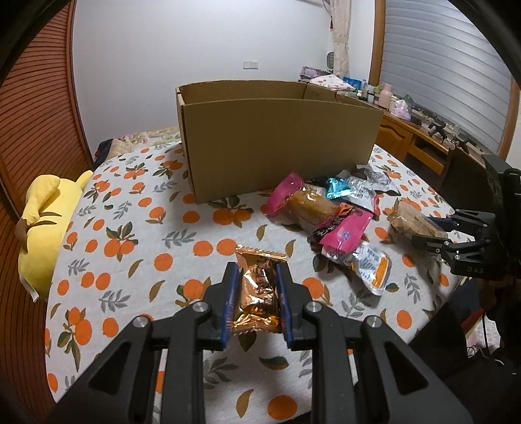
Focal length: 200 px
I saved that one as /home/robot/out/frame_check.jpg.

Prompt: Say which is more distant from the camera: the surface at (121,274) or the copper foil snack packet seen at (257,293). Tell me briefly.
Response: The surface at (121,274), I'd say.

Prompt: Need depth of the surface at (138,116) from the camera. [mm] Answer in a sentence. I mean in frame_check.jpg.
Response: I'd say 1549mm.

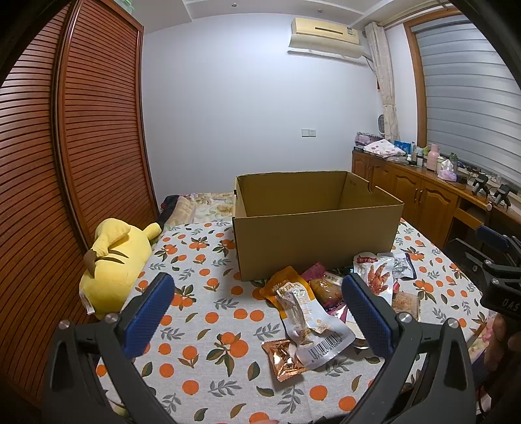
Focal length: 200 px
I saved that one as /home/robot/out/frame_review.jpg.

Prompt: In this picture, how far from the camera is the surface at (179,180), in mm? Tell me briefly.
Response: About 2136mm.

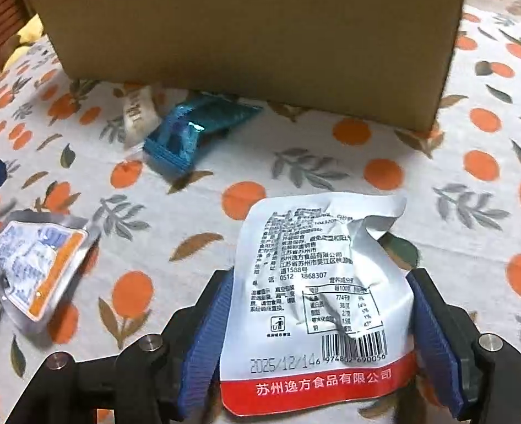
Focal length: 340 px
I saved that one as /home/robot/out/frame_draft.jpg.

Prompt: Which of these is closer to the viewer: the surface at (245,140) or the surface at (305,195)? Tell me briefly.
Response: the surface at (305,195)

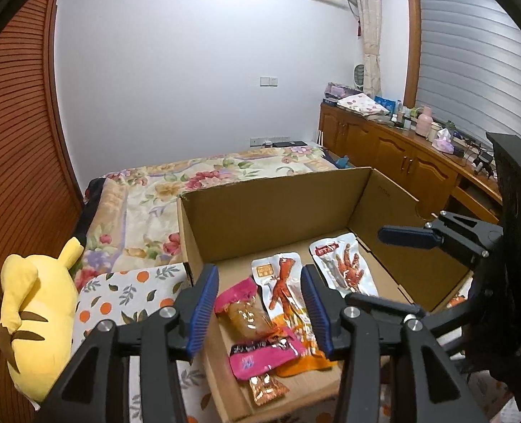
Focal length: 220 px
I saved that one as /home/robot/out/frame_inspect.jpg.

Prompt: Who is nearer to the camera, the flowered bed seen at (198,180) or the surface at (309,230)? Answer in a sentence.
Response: Pretty sure it's the surface at (309,230).

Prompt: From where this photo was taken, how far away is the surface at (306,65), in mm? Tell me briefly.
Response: 1727mm or so.

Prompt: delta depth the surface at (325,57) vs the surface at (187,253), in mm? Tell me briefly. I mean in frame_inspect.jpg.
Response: Approximately 1540mm.

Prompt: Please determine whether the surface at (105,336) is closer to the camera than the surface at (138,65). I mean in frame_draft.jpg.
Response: yes

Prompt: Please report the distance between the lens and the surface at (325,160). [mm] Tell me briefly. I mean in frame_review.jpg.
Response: Around 2219mm.

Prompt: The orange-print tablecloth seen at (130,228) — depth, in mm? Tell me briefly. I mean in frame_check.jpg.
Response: 203mm or so.

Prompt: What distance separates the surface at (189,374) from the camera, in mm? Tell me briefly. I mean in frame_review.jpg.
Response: Looks like 172mm.

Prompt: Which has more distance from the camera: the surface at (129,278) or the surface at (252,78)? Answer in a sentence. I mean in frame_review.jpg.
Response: The surface at (252,78) is more distant.

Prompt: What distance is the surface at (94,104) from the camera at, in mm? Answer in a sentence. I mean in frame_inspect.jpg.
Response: The depth is 1275mm.

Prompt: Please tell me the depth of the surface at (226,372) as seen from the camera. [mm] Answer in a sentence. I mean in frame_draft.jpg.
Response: It's about 99mm away.

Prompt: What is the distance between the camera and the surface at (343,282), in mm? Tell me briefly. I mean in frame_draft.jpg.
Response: 102mm.

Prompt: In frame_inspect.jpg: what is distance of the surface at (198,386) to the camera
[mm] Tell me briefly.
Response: Depth: 172mm.

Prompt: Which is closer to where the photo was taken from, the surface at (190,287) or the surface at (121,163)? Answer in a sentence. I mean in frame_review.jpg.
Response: That's the surface at (190,287).

